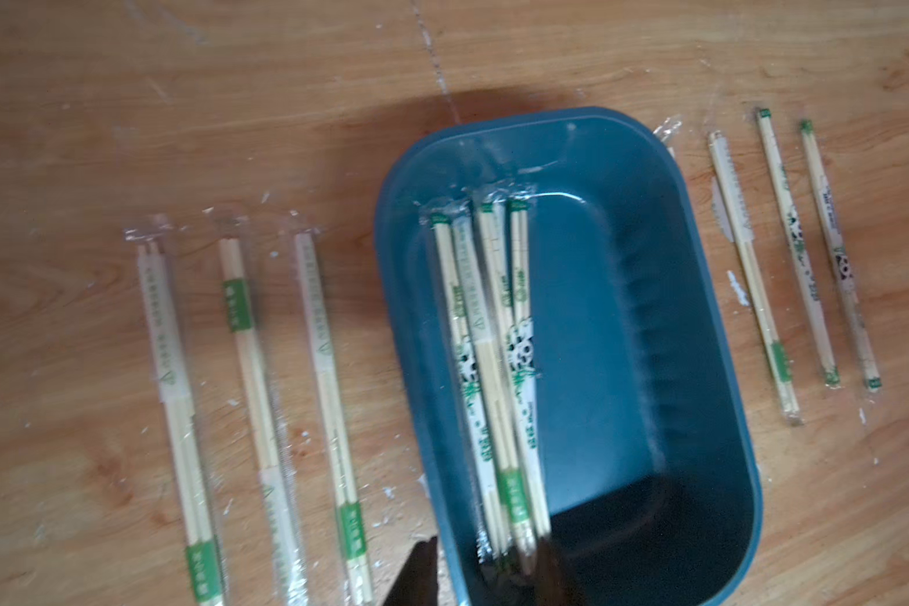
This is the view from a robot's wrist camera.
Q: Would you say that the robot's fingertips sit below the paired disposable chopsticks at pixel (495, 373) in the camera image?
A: yes
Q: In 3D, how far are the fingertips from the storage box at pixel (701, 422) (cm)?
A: 18.7cm
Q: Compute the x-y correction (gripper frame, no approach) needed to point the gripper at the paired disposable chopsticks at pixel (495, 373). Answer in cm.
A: 1.0cm right, then 3.5cm down
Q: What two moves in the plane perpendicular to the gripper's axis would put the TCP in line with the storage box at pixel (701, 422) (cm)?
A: 13.1cm right, then 5.7cm down
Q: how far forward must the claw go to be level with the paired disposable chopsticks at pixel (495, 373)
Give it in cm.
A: 13.8cm
